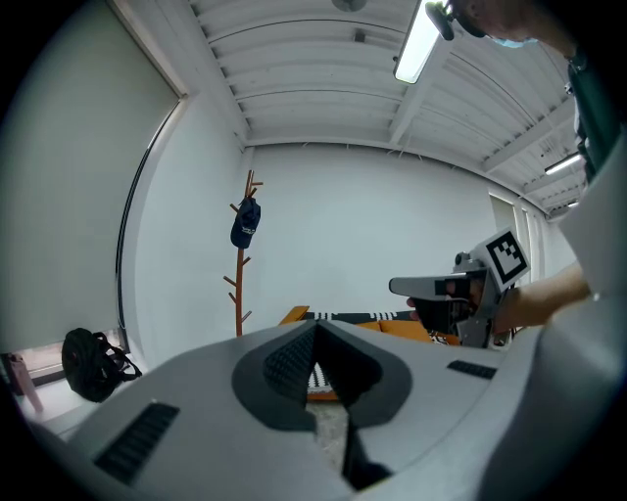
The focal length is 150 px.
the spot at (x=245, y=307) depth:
149cm
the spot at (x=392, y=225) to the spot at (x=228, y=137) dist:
210cm
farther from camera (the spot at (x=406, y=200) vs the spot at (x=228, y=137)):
the spot at (x=406, y=200)
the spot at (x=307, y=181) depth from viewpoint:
164cm
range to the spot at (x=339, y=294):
150cm
